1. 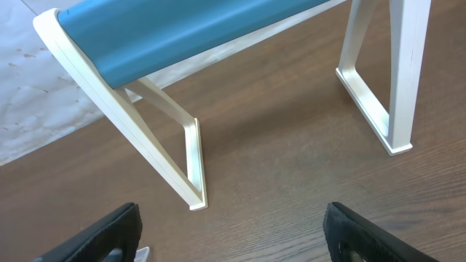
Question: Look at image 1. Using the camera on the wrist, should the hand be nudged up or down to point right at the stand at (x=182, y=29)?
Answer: up

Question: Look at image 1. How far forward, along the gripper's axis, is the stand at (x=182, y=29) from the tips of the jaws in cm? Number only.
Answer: 14

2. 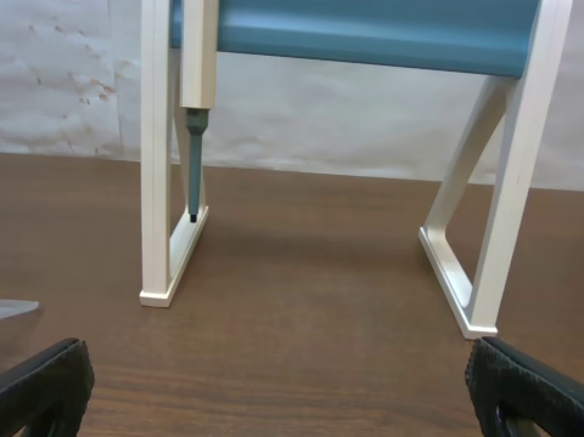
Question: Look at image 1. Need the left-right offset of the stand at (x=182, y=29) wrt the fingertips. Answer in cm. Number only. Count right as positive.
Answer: -4

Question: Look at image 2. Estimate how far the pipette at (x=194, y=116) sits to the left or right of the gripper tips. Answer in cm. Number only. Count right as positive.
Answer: -7

